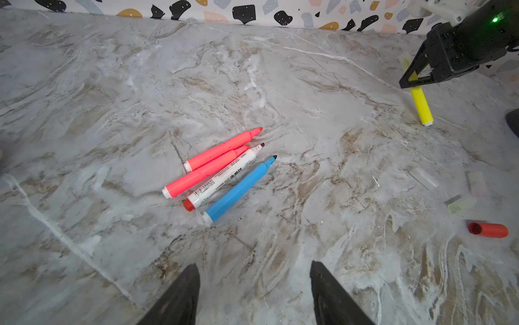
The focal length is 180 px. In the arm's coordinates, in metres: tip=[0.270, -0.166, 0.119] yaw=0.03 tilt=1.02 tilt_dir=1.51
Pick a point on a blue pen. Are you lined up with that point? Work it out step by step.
Blue pen: pixel (222, 204)
Spot straight below the gripper: (240, 280)
Error right in the picture ≈ -0.025 m
Error up in the picture ≈ 0.069 m
Picture right, in the arm's axes = (cos(yaw), sin(yaw)) = (cos(0.03), sin(0.03)) = (1.000, 0.030)
Picture up, in the arm's axes = (-sin(yaw), cos(yaw)) = (-0.030, 1.000)
Move = error right × picture right + error up × picture up = -0.025 × (1.000, 0.030) + 0.069 × (-0.030, 1.000) = (-0.027, 0.068) m
Target = tip + move = (0.270, -0.166) + (-0.027, 0.068) = (0.243, -0.098) m
Length of the move = √((-0.027)² + 0.068²) = 0.073 m
Lined up (within 0.02 m)? 0.073 ≥ 0.02, so no
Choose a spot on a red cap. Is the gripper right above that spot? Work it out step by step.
Red cap: pixel (188, 204)
Spot straight below the gripper: (240, 280)
Error right in the picture ≈ -0.063 m
Error up in the picture ≈ 0.067 m
Picture right, in the arm's axes = (cos(yaw), sin(yaw)) = (cos(0.03), sin(0.03)) = (1.000, 0.030)
Picture up, in the arm's axes = (-sin(yaw), cos(yaw)) = (-0.030, 1.000)
Move = error right × picture right + error up × picture up = -0.063 × (1.000, 0.030) + 0.067 × (-0.030, 1.000) = (-0.065, 0.065) m
Target = tip + move = (0.270, -0.166) + (-0.065, 0.065) = (0.205, -0.101) m
Length of the move = √((-0.065)² + 0.065²) = 0.092 m
Lined up (within 0.02 m)? 0.092 ≥ 0.02, so no
